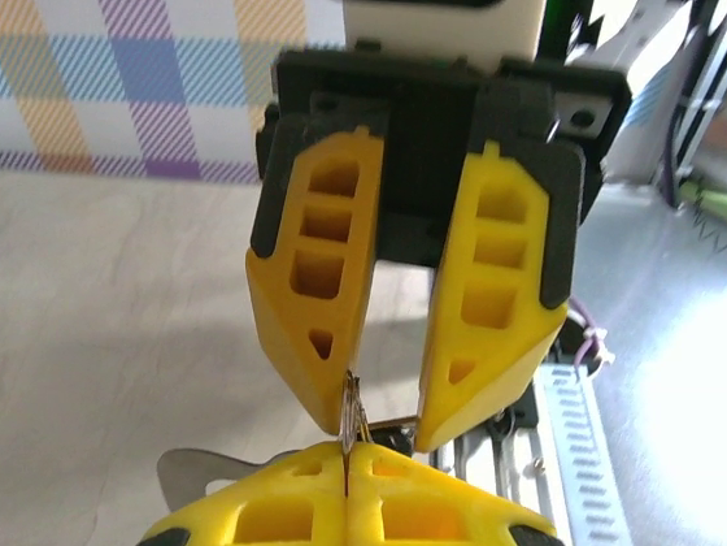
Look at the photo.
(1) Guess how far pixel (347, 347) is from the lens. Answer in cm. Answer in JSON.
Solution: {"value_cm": 9.9}
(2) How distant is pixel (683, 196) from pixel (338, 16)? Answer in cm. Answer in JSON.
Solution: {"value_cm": 48.7}
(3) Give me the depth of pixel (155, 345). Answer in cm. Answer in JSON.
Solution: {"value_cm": 47.2}
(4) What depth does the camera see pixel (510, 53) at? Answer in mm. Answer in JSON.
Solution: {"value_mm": 131}
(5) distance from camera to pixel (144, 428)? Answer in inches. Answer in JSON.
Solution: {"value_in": 16.0}
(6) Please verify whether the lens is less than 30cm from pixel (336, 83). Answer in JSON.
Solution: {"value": true}
